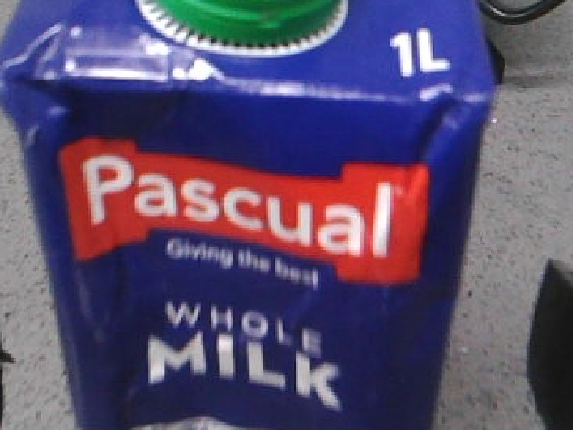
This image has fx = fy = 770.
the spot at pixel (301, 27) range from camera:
4.3 inches
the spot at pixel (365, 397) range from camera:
5.4 inches
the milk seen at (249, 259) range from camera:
4.9 inches
